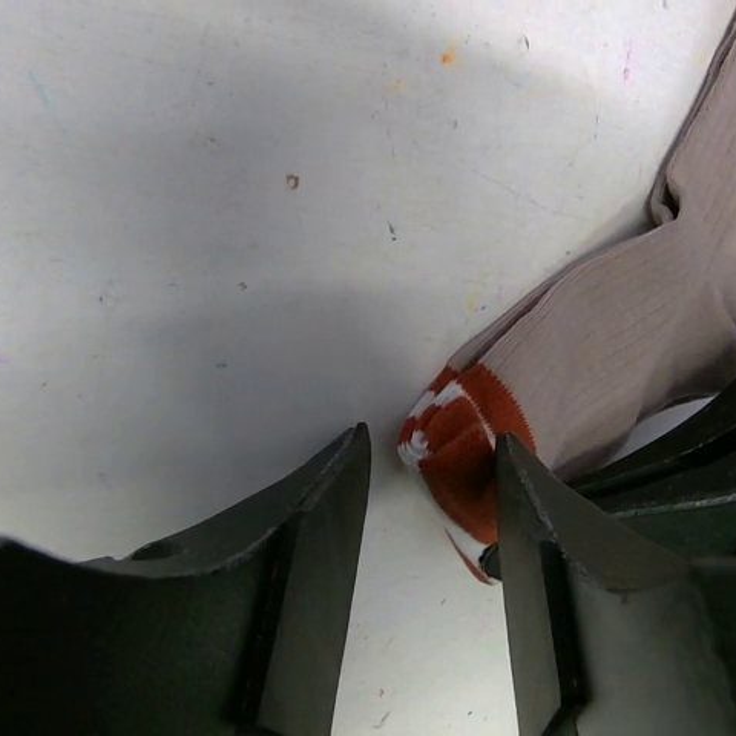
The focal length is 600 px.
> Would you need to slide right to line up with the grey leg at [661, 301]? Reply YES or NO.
YES.
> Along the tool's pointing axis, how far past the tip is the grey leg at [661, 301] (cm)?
About 6.4 centimeters.
